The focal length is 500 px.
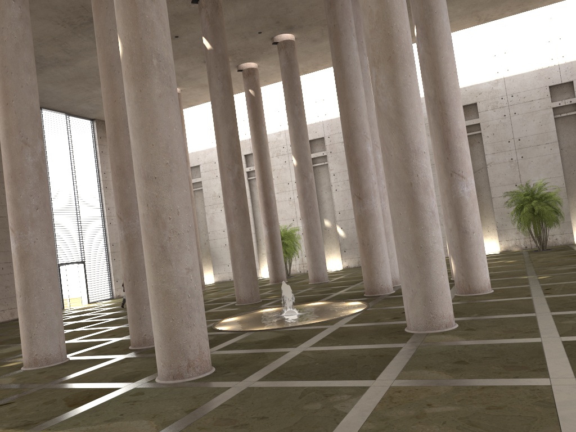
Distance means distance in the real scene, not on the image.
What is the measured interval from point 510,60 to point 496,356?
21.3 metres

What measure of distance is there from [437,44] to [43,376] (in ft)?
35.9

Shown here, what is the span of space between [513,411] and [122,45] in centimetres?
699

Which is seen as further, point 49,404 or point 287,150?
point 287,150

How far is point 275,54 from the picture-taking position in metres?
23.1

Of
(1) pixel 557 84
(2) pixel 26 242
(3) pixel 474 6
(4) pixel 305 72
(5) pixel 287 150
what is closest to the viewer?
(2) pixel 26 242

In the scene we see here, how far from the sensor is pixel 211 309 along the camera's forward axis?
16004mm

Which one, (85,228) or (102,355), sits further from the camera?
(85,228)

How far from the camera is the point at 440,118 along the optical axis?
467 inches

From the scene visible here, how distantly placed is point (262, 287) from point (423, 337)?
47.7ft

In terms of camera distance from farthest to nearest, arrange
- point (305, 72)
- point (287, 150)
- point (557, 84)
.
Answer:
point (287, 150), point (305, 72), point (557, 84)

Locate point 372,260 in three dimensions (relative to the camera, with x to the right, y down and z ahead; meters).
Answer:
(2.36, 1.25, 13.97)

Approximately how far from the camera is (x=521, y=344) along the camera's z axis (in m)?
6.67

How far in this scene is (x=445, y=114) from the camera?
1181cm

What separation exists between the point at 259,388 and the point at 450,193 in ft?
24.4

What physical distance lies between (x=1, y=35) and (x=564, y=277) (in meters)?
14.0

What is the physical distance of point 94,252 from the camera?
2798 centimetres

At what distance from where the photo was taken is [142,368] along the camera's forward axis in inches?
331

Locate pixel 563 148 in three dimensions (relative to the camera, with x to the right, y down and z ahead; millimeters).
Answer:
(12715, -3098, 22989)

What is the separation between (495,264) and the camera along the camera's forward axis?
18.2 m

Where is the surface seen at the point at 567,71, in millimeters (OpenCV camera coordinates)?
(12757, -6577, 22740)

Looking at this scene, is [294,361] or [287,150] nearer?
[294,361]

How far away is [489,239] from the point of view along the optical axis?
24.3 meters
